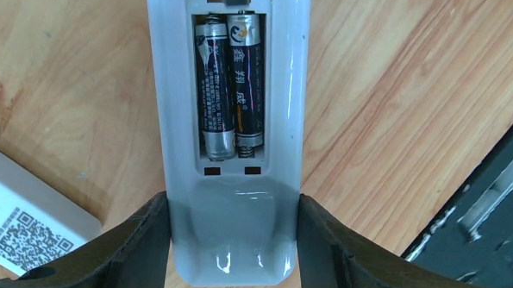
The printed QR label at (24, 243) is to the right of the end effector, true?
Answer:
nope
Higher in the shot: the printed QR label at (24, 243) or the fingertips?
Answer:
the fingertips
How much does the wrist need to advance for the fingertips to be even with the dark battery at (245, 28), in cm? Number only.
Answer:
2.0
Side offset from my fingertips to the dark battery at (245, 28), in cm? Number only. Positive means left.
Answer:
-0.4
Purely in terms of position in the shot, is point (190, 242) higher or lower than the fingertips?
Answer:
lower
